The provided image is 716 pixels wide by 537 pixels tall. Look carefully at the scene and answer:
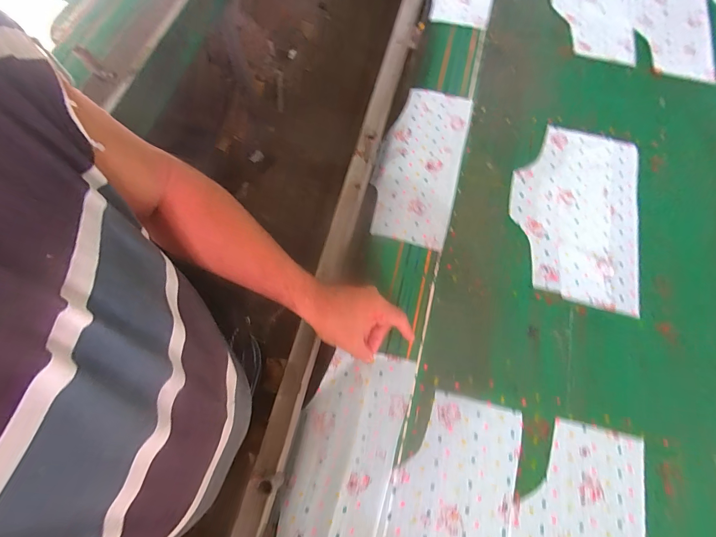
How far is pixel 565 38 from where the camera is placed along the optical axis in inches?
30.29

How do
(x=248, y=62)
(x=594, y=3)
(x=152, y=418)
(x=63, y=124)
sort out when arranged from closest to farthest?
1. (x=63, y=124)
2. (x=152, y=418)
3. (x=594, y=3)
4. (x=248, y=62)

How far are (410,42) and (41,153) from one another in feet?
2.509

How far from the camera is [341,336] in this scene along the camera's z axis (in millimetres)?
456

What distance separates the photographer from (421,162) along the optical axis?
64.2 centimetres

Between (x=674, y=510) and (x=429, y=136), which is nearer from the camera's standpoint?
(x=674, y=510)

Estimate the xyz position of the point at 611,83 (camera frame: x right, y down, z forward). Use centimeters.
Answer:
(52.7, -38.4, 73.2)

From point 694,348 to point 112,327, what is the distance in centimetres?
74.2

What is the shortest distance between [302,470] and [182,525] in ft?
0.531

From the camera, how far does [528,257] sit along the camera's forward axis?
57.9cm

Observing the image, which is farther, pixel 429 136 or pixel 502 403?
pixel 429 136

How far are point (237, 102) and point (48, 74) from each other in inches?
55.20

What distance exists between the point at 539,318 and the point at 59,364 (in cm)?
56.2

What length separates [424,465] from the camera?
469 mm

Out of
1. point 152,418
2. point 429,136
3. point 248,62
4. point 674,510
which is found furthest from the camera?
point 248,62

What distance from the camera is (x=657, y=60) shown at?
2.507 ft

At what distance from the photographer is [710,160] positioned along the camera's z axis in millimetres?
669

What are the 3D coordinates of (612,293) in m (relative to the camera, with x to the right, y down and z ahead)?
(0.404, 0.040, 0.558)

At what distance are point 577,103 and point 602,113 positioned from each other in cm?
5.5

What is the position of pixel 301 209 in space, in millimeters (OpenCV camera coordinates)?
(-296, -313, 1852)

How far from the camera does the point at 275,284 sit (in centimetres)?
43.3

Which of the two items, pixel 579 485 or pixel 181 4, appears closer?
pixel 579 485

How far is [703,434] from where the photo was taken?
48.7cm
